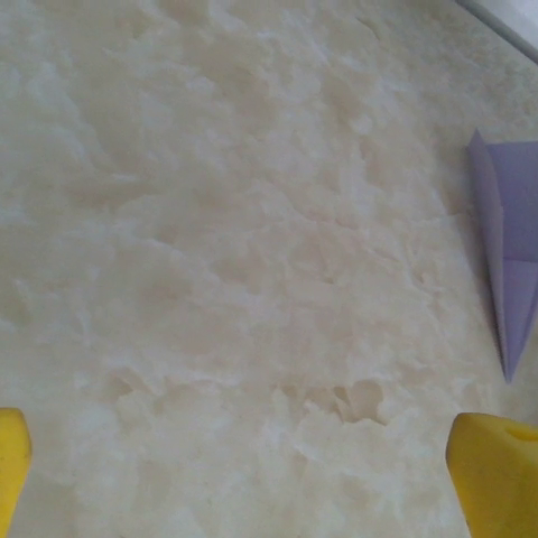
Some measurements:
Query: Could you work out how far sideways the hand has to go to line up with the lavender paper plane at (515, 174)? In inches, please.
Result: Laterally, the lavender paper plane at (515, 174) lies away from the gripper tips by 9.3 inches right.
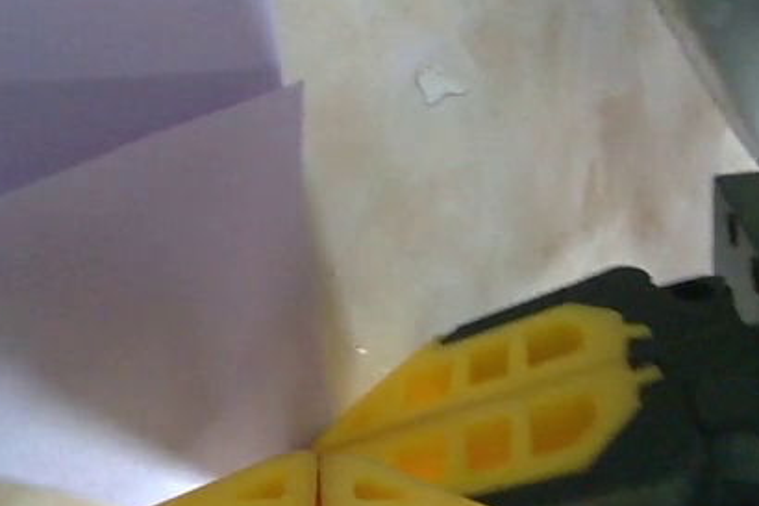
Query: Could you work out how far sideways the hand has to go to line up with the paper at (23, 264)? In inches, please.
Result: Laterally, the paper at (23, 264) lies away from the gripper tips by 1.5 inches left.
